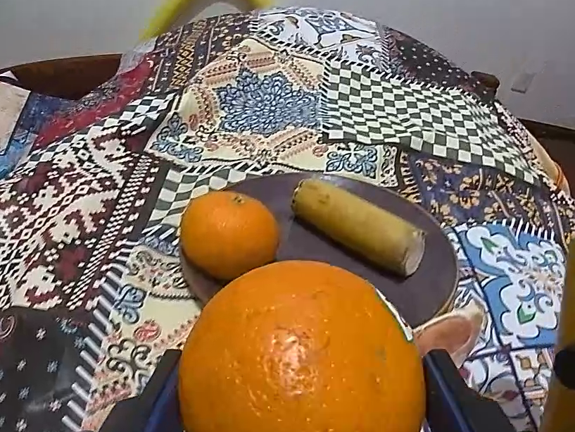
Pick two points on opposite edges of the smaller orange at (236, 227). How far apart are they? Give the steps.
Physical size ≈ 6.1 cm
Opposite edges: (183, 252), (271, 212)
Size in the image = sqrt((271 - 183)^2 + (252 - 212)^2) = 97 px
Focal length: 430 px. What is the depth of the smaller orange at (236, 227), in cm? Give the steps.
Distance from the camera = focal length * physical size / size in the image = 430 * 6.1 / 97 = 27.0 cm
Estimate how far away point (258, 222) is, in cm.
26.7
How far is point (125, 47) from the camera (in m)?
1.308
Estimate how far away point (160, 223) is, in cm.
30.4
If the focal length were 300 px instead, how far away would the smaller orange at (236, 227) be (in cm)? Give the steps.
Distance from the camera = focal length * physical size / size in the image = 300 * 6.1 / 97 = 18.9 cm
